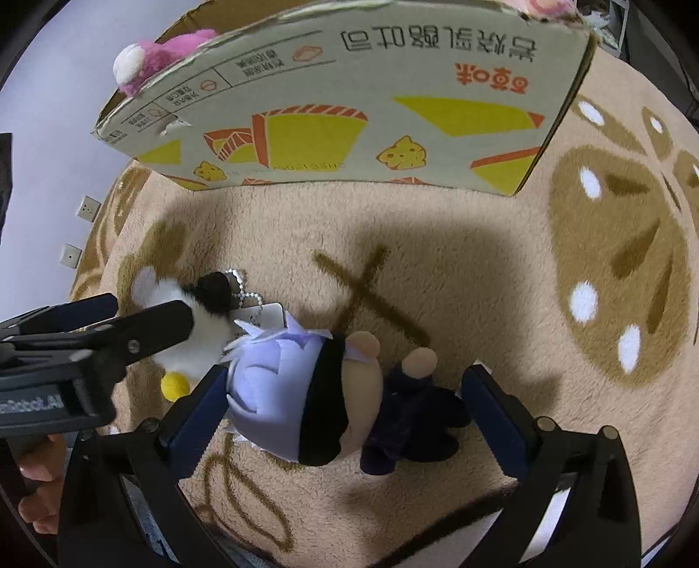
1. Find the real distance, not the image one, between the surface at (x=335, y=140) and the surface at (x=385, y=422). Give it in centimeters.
12
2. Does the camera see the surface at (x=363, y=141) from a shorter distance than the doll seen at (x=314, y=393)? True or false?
false
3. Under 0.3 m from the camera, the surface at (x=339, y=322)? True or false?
true
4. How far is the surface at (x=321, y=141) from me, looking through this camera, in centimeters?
11
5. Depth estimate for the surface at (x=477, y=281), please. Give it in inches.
5
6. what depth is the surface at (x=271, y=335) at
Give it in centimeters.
10
